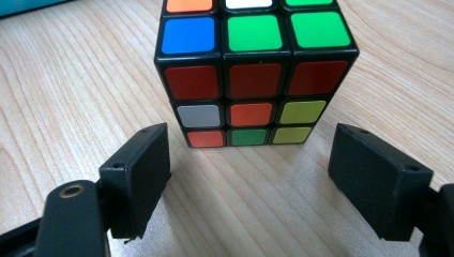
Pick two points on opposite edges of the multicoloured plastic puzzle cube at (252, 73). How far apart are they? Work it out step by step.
True size ≈ 5.0 cm
Edge pixels: (159, 73), (346, 73)
Apparent size = 346 − 159 = 187 px
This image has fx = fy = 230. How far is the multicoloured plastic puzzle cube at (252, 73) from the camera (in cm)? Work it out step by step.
Depth = focal length × true size / apparent size = 230 × 5.0 / 187 = 6.1 cm
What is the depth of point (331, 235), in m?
0.090
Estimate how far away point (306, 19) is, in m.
0.062
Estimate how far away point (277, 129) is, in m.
0.089
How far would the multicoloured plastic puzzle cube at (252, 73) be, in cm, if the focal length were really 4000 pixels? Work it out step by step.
Depth = focal length × true size / apparent size = 4000 × 5.0 / 187 = 107.0 cm
